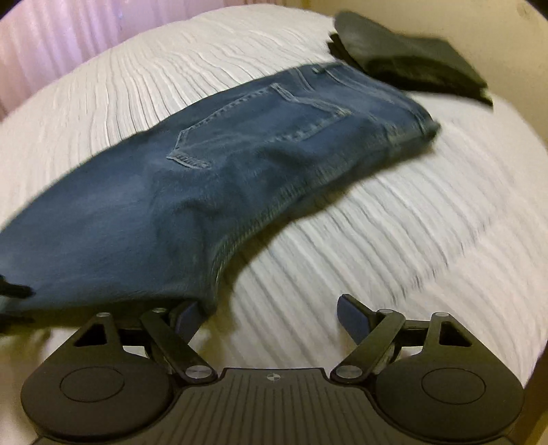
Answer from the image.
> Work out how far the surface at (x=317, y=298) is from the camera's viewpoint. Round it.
18 cm
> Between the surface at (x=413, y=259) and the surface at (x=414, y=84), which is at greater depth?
the surface at (x=414, y=84)
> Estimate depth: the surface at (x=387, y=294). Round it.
18 cm
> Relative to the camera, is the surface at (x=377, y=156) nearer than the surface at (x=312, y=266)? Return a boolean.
false
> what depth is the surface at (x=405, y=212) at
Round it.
21 cm
